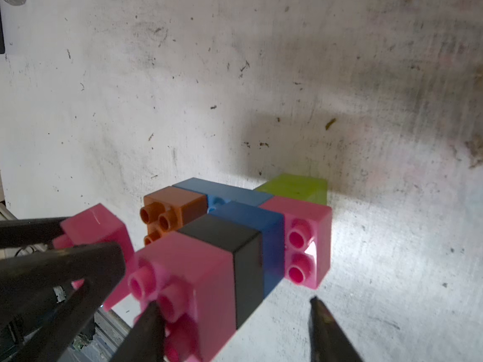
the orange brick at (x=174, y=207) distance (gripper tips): 2.9 inches.
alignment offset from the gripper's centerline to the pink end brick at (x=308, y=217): Right 1.3 inches; up 0.2 inches.
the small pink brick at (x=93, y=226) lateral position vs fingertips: Left 2.8 inches.
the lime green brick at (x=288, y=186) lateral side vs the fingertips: Right.
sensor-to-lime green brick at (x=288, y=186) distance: 6.9 inches.
